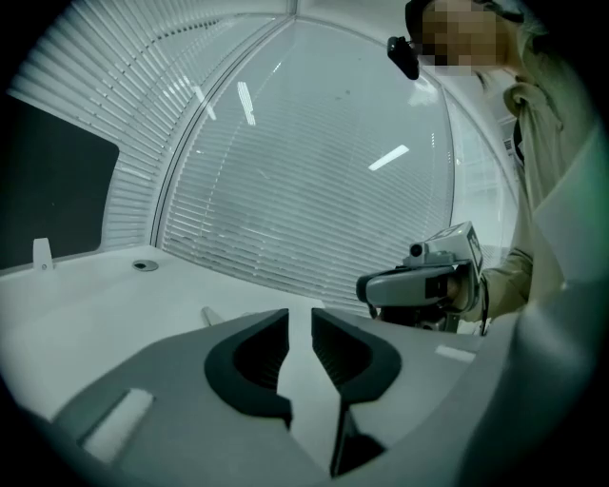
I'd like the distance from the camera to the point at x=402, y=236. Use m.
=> 0.514m
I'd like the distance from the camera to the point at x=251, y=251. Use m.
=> 0.451m
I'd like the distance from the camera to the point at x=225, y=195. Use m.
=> 0.424m
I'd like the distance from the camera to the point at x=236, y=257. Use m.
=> 0.446m
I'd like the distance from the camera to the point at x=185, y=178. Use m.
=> 0.396m
